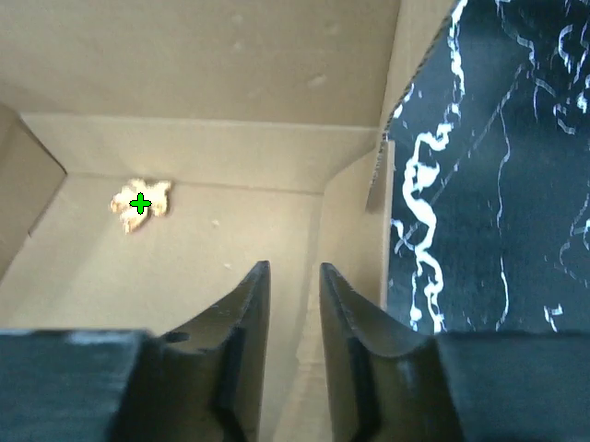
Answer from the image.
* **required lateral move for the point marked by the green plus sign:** left
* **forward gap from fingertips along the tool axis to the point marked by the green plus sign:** 10.5 cm
